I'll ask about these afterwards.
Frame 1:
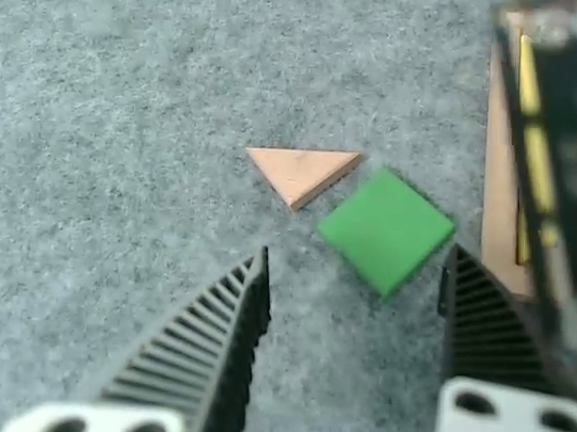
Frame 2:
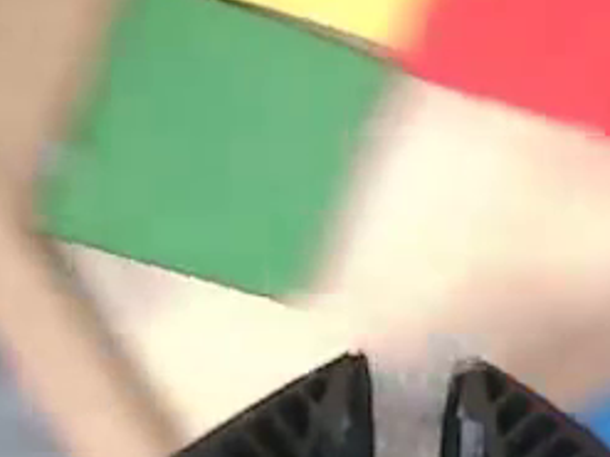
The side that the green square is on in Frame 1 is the right.
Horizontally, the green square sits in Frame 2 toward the left.
